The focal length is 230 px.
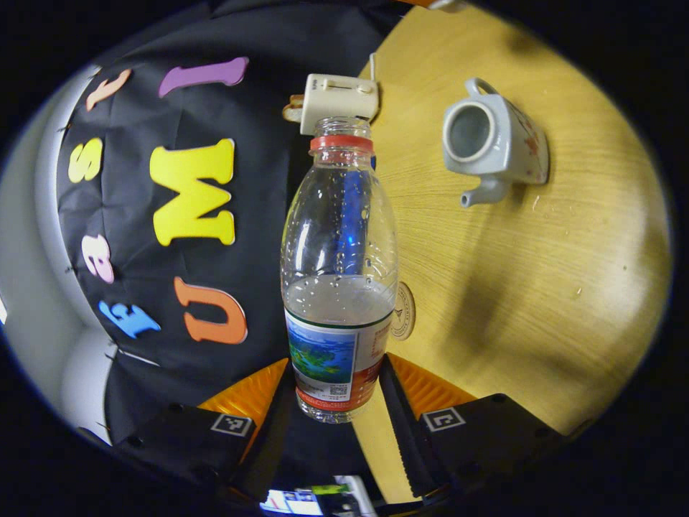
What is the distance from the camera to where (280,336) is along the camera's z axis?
723 millimetres

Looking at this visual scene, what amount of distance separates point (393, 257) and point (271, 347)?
78.2 cm

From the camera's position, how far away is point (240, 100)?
44.6cm

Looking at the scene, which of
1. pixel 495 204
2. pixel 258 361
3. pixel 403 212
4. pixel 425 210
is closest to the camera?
pixel 495 204

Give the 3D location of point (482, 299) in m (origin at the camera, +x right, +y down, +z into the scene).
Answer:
(0.125, 0.041, 0.177)

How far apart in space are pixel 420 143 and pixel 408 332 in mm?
302

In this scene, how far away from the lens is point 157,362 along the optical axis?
2.308ft

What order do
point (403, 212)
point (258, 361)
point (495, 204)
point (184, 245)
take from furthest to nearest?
point (258, 361)
point (184, 245)
point (403, 212)
point (495, 204)

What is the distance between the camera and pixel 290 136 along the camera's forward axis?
521mm

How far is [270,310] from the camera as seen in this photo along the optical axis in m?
0.686

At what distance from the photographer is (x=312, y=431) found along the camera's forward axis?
2.058 feet

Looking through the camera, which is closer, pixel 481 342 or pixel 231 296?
pixel 481 342

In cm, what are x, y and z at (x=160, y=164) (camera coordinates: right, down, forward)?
(-54.8, -32.7, 46.2)

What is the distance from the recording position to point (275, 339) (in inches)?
28.63

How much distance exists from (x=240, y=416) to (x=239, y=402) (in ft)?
0.059

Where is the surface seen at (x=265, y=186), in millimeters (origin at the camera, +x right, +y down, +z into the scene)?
(-208, -219, 557)

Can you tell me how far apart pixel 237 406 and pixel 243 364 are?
33.71 inches

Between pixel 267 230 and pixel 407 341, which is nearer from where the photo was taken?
pixel 407 341

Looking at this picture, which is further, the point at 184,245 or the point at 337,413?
the point at 184,245

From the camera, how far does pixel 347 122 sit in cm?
9.0

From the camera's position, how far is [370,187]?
95mm

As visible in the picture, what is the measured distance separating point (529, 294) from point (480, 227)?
8.4 centimetres

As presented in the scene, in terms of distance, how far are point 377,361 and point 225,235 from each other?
0.602 metres
